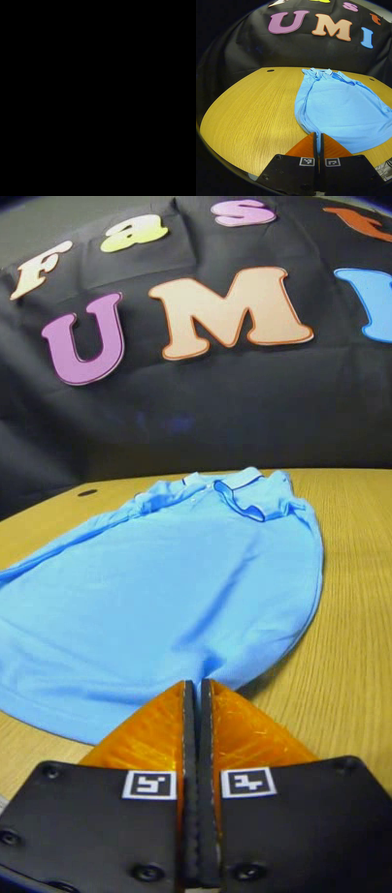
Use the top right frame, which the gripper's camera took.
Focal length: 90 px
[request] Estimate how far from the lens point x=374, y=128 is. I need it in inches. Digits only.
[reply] 5.1
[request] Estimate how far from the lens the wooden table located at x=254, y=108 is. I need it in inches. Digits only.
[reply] 9.1
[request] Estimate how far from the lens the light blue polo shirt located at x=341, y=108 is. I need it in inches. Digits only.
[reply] 8.3
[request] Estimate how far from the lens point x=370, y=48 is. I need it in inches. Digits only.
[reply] 17.2
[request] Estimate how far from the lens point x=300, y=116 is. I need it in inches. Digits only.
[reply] 7.6
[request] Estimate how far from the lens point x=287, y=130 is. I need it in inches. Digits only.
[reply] 6.6
